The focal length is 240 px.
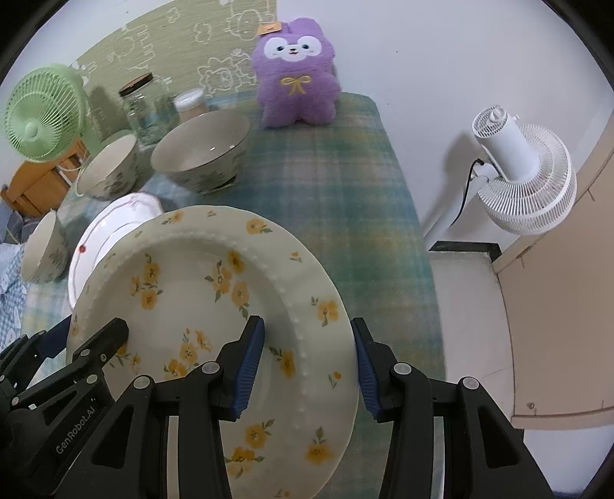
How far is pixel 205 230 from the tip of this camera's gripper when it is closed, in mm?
85

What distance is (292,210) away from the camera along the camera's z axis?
25.4 cm

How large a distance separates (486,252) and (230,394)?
139.3cm

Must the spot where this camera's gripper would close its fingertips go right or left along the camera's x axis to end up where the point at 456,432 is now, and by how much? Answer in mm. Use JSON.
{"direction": "right", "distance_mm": 48}

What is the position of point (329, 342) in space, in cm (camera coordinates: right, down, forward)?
(1.1, 3.5, 10.0)

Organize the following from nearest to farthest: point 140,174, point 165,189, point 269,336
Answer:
point 269,336
point 165,189
point 140,174

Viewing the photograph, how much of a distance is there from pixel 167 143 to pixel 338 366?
0.997 feet

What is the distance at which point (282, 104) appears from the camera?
29.8 centimetres

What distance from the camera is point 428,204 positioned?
0.72 m

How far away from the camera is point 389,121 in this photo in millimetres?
458

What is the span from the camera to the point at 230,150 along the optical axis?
0.20 m

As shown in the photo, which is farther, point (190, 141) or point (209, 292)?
point (190, 141)

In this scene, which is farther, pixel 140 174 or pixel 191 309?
pixel 140 174

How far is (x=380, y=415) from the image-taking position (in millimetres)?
63

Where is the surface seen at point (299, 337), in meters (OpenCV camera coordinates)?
(-0.003, 0.034, 0.103)

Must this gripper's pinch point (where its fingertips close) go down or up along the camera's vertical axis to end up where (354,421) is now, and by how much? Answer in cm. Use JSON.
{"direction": "down", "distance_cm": 3.1}

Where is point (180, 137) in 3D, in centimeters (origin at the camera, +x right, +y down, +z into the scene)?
(-16.2, -16.2, 24.4)

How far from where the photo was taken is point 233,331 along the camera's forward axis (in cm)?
12.9

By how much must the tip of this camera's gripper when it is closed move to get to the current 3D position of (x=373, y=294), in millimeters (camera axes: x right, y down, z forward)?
(62, -8, 80)

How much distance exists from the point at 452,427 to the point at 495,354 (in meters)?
1.20

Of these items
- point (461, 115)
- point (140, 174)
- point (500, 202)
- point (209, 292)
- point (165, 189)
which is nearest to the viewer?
point (209, 292)

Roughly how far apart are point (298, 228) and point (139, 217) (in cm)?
20.6

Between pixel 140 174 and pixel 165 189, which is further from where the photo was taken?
pixel 140 174

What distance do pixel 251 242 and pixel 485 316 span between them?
120.2cm

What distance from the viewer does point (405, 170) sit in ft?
1.96

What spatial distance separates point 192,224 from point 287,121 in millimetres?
273

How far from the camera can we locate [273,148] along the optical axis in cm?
30.8
